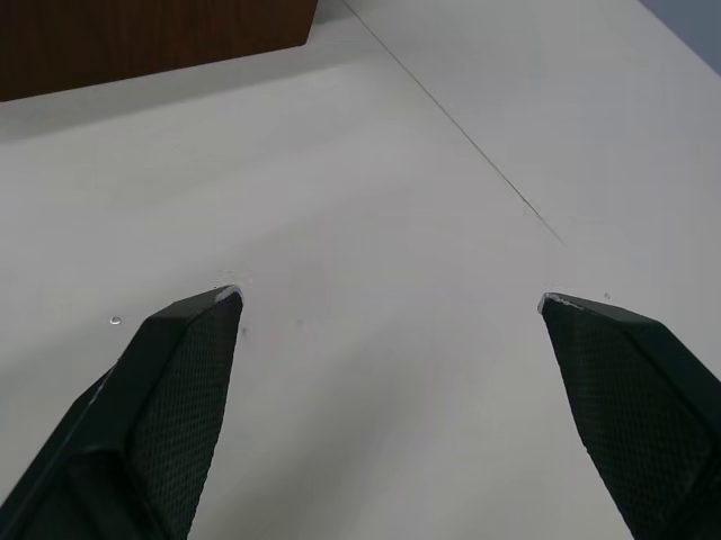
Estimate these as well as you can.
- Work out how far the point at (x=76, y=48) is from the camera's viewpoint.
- 17.5 cm
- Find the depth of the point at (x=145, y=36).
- 18.9 cm
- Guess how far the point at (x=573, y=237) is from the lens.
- 26.7 cm
